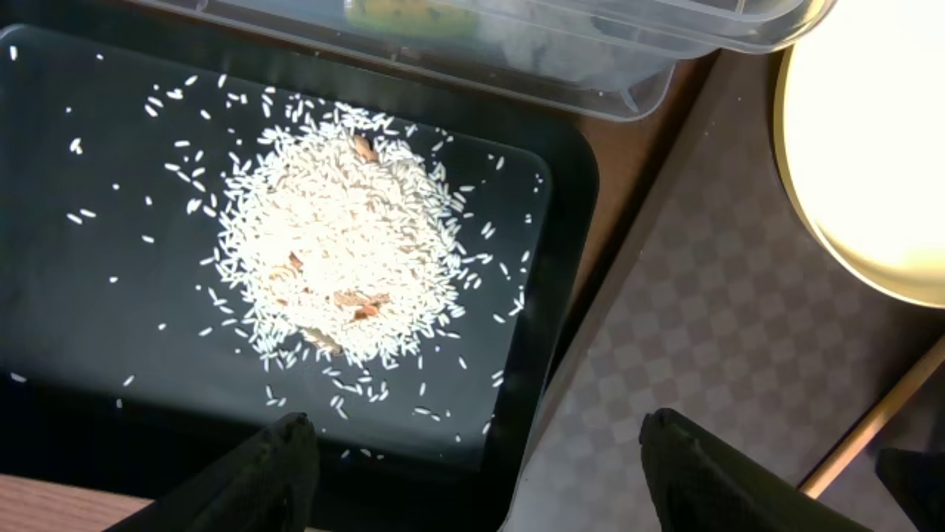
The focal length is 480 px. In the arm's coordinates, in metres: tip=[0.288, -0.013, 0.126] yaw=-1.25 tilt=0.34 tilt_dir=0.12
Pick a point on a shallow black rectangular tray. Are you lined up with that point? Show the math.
Shallow black rectangular tray: at (129, 451)
Spot straight below the gripper: (454, 302)
Offset right in the image ≈ -0.150 m
Offset up in the image ≈ -0.068 m
Image right, in the arm's axes = (cos(yaw), sin(yaw)) = (cos(-1.25), sin(-1.25)) = (0.315, -0.949)
Image up, in the arm's axes = (-sin(yaw), cos(yaw)) = (0.949, 0.315)
Move = offset right * image right + offset up * image up = -0.150 * (0.315, -0.949) + (-0.068) * (0.949, 0.315) = (-0.112, 0.121) m
New position = tip + move = (0.288, -0.013) + (-0.112, 0.121) = (0.176, 0.108) m
Distance to move = sqrt((-0.112)^2 + 0.121^2) = 0.165 m
Lined up (within 0.02 m)? 0.165 >= 0.02, so no
